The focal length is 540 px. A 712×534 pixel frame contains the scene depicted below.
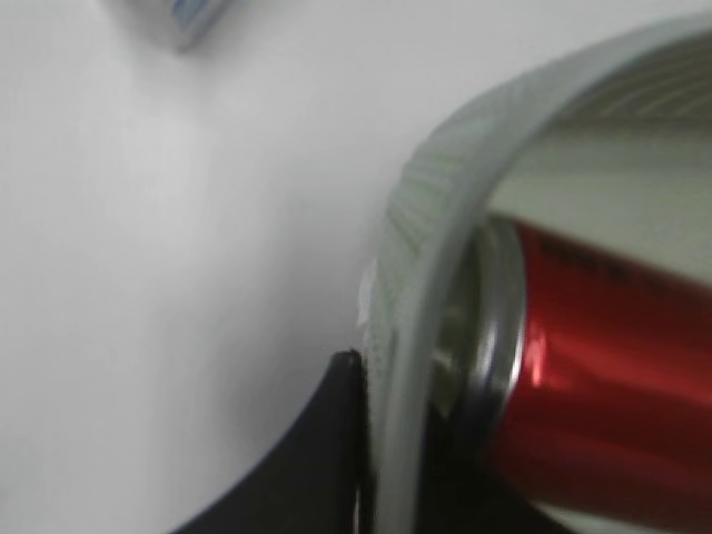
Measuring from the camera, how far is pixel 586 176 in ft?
0.564

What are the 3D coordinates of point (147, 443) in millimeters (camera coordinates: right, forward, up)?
(-84, 219, -76)

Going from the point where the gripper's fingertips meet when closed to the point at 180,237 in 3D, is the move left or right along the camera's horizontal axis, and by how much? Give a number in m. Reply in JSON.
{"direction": "left", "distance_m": 0.070}

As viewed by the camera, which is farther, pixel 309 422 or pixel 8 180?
pixel 8 180

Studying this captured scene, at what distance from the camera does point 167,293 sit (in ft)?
0.694

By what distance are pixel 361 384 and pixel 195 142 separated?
13.6 centimetres

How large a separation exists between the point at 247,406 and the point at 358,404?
0.137 meters

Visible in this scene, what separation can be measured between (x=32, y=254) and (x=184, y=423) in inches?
3.37

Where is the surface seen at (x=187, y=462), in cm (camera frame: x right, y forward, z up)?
(-6.9, 22.1, -8.5)

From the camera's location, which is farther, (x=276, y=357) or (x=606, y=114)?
(x=276, y=357)

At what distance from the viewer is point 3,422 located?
20.9cm

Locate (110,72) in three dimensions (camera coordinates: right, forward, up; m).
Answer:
(-0.088, 0.195, 0.064)

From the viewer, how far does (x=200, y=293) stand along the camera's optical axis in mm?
213

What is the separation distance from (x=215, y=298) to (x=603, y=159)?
0.483ft

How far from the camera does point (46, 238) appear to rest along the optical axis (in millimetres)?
201

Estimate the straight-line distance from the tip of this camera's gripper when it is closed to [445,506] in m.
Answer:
0.055

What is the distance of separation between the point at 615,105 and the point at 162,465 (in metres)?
0.212

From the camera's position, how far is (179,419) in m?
0.219

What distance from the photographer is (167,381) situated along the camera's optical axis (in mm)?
216

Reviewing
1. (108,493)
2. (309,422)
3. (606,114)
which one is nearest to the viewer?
(309,422)

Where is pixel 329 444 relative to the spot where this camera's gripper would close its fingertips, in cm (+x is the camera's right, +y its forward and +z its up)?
(-0.7, -3.9, 0.4)

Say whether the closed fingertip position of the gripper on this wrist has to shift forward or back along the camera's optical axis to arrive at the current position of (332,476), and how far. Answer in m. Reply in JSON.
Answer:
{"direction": "back", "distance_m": 0.047}

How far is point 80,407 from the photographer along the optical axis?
0.212m

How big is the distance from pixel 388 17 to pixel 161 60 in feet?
0.280

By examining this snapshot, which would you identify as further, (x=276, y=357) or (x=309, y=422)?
(x=276, y=357)

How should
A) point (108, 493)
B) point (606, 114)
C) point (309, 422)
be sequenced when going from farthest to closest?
1. point (108, 493)
2. point (606, 114)
3. point (309, 422)

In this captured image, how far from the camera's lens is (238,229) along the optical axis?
0.695ft
